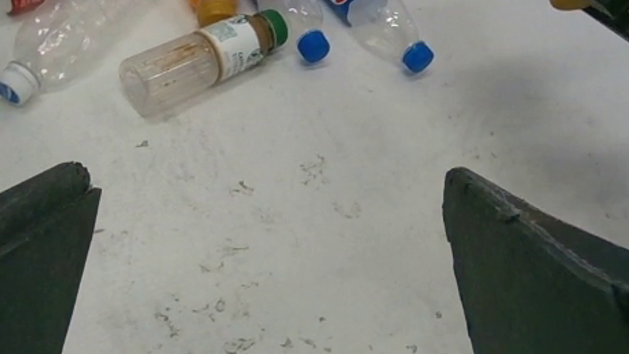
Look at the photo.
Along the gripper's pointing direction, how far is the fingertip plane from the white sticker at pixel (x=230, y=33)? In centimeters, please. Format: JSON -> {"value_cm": 32.7}
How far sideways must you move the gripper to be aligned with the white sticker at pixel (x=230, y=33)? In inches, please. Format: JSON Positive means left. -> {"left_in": 2.0}
